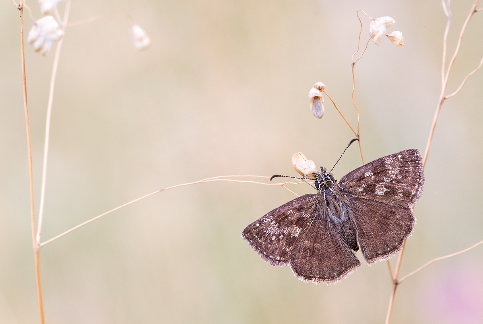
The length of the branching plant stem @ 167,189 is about 40 millimeters.
